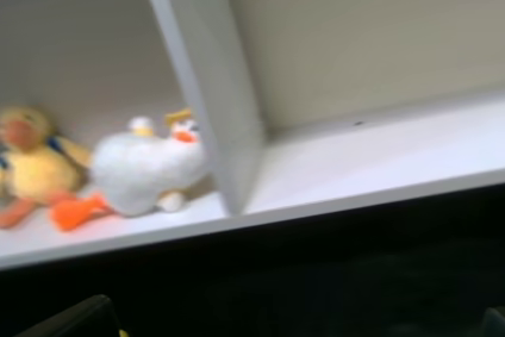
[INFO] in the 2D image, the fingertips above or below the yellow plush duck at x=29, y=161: below
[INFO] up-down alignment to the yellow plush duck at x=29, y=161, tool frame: down 9.9 cm
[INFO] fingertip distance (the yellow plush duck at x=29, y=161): 43.7 cm
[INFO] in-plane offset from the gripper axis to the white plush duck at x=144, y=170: left 14.1 cm; down 7.3 cm
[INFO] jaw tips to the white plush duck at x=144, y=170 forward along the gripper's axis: 22.7 cm
